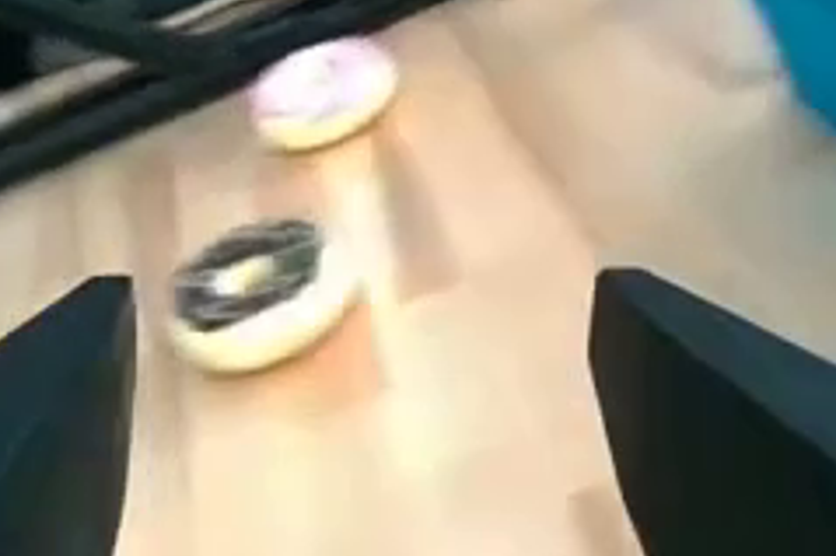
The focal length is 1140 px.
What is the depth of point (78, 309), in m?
0.094
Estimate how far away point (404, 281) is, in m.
0.495
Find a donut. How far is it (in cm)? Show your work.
Position in the image: (267, 284)
Edges: (178, 350), (329, 249)
Apparent size = √((329 − 178)² + (350 − 249)²) = 182 px
Actual size ≈ 7.7 cm
Distance = focal length × actual size ÷ apparent size = 1140 × 7.7 ÷ 182 = 48.2 cm
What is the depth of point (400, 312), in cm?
48.0
